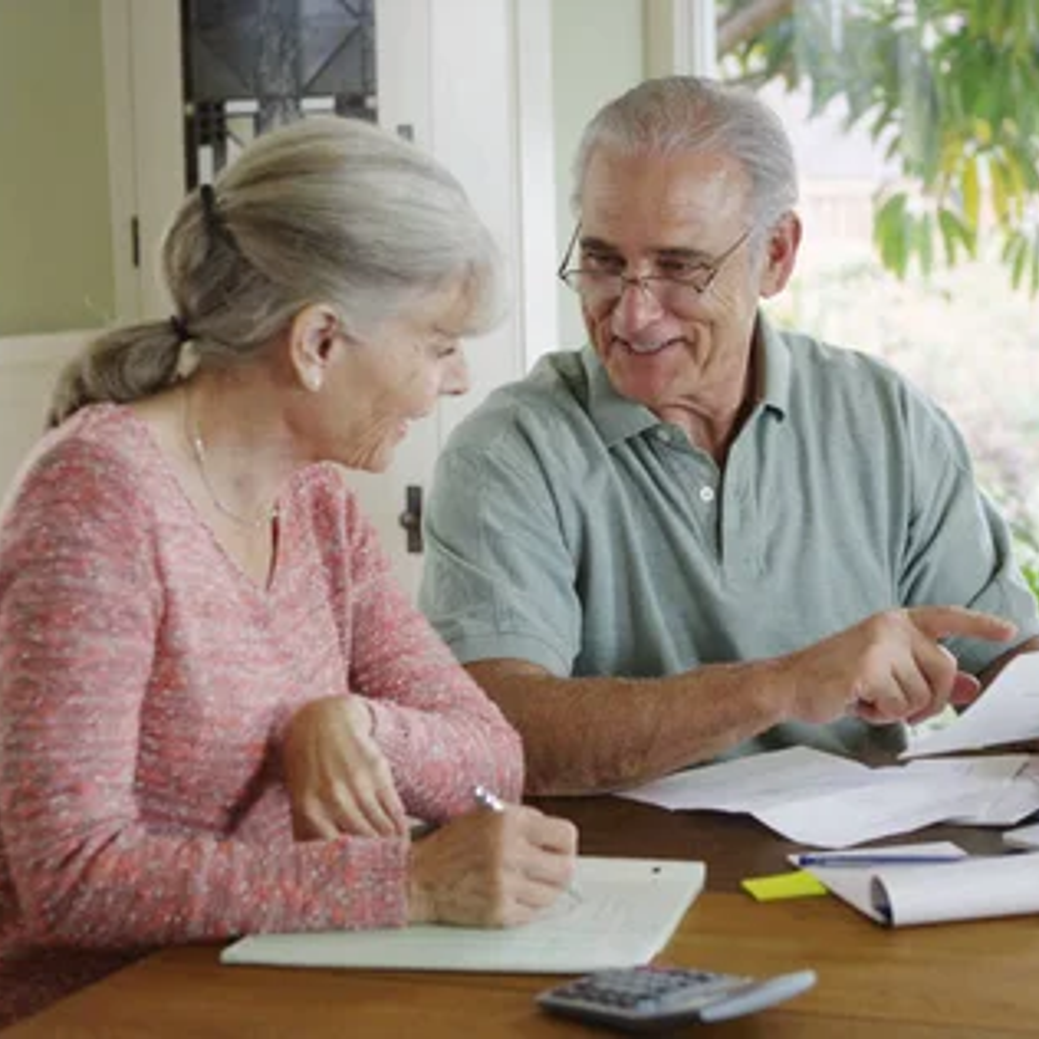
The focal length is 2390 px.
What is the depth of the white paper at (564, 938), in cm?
162.6
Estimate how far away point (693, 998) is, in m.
1.47
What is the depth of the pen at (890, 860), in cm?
185.0
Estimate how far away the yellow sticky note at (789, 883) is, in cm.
179.0
